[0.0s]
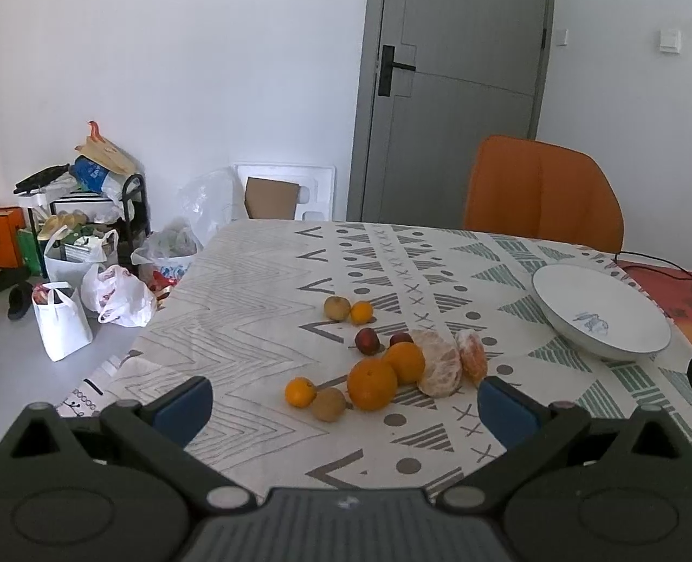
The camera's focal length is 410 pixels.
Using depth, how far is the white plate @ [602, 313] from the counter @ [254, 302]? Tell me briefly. My estimate is 18.1 in.
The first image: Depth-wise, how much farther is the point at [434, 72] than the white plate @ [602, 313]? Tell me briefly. Roughly 44.9 in.
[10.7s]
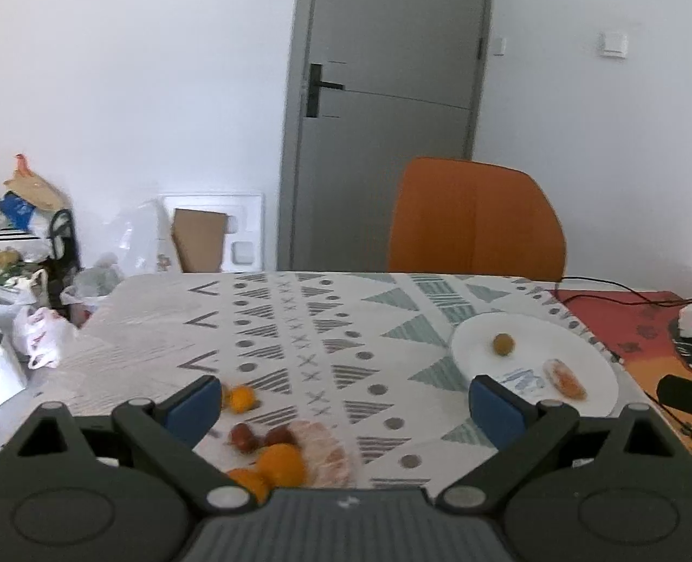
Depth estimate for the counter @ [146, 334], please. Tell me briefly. Somewhere near 17.2 in.
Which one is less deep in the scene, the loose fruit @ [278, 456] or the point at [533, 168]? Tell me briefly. Closer: the loose fruit @ [278, 456]
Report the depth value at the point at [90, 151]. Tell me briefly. Somewhere near 58.8 in.
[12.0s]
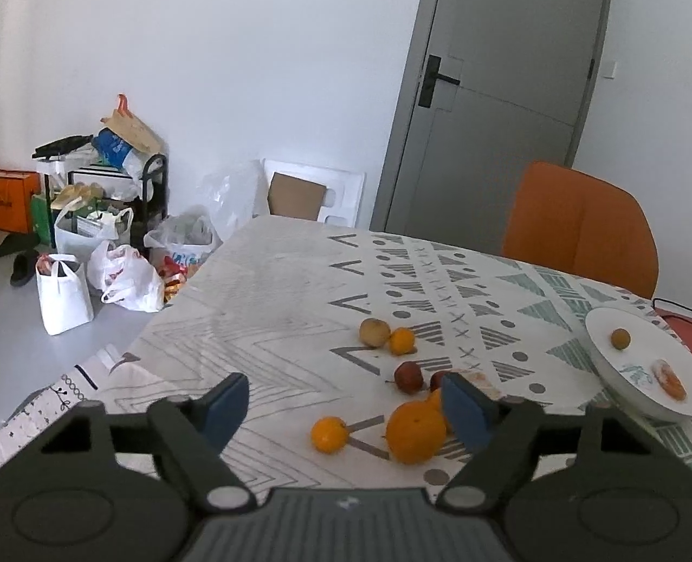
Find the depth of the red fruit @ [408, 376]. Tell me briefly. Somewhere near 12.4 in.
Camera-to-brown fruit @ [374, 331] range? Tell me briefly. Close to 14.2 in.
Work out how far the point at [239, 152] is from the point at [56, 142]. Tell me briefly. Estimated: 38.2 in.
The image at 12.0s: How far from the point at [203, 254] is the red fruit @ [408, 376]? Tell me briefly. Around 57.5 in.
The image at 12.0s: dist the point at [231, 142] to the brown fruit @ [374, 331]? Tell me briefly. roughly 63.4 in
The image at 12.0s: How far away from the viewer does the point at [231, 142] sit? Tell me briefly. Its depth is about 67.5 in.
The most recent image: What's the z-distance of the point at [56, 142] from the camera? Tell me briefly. The camera is 60.1 in from the point at [56, 142].
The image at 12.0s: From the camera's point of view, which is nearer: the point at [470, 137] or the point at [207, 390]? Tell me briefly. It's the point at [207, 390].
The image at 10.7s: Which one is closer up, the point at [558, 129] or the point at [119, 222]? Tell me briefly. That's the point at [558, 129].
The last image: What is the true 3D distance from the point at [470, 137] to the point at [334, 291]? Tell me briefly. Estimated: 59.1 in.
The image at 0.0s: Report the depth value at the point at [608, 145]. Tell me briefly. That's 48.3 in.
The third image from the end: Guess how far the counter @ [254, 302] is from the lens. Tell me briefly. Its depth is about 17.5 in.
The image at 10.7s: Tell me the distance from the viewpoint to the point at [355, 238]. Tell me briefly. Roughly 75.2 in from the viewpoint.
